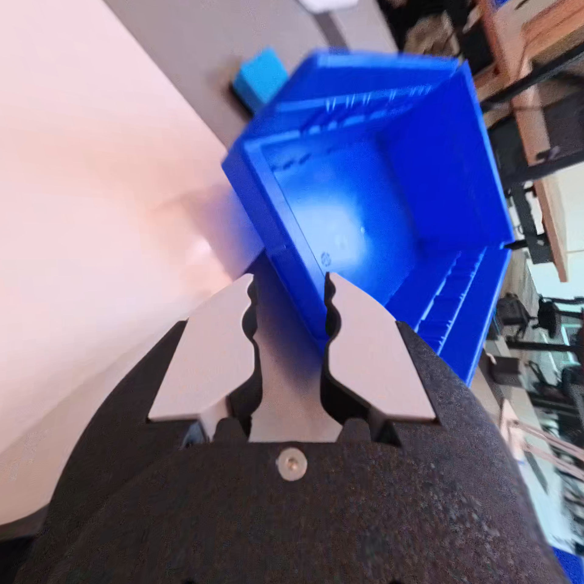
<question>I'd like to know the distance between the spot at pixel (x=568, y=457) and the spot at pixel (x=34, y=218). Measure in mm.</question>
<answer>5316mm</answer>
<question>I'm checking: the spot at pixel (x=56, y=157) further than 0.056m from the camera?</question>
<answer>yes</answer>
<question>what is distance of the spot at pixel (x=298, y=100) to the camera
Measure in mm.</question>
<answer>126mm</answer>
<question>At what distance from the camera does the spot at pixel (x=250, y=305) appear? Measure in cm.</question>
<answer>10.1cm</answer>
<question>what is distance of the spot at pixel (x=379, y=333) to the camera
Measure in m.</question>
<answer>0.087m</answer>
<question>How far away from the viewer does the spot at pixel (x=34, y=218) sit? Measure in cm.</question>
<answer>12.2cm</answer>
